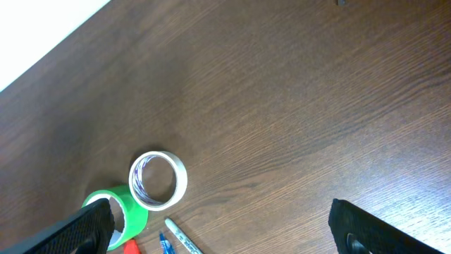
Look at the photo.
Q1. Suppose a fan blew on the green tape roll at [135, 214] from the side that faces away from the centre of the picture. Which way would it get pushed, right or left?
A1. right

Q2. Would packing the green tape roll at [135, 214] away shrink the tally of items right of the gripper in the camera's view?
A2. no

